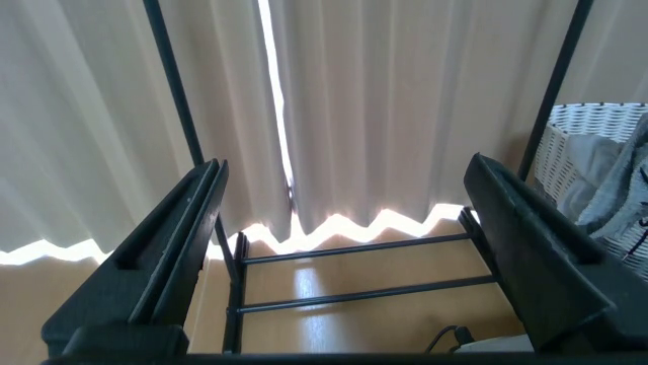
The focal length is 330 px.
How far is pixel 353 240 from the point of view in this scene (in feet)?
3.485

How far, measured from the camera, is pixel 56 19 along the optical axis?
0.657 metres

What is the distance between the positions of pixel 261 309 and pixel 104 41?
0.732 metres

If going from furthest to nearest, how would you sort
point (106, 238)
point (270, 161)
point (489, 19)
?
point (106, 238) → point (270, 161) → point (489, 19)

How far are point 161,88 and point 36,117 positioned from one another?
314 mm

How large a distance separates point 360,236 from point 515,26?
0.694 meters

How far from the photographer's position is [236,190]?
39.42 inches

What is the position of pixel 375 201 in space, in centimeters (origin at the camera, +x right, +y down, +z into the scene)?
(17.7, 6.4, 104.4)

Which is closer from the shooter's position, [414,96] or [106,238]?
[414,96]

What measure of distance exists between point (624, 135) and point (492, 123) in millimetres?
276

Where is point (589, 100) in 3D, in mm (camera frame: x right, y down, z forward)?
(729, -213, 883)

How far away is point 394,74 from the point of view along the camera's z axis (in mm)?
807

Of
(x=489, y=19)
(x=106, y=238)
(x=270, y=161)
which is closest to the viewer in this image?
(x=489, y=19)

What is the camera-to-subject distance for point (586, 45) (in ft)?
2.598

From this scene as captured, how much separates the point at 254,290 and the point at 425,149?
0.625 metres

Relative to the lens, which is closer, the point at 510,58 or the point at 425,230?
the point at 510,58

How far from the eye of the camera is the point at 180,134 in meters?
0.864

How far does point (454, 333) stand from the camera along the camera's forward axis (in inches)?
31.75

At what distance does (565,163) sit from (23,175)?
4.294 ft

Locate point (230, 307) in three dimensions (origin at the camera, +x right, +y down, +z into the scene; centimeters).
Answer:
(-23.3, 33.6, 87.9)

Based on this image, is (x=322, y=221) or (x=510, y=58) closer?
(x=510, y=58)

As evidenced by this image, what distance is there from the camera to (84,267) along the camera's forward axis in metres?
1.063

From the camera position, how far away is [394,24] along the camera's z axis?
74.1 cm
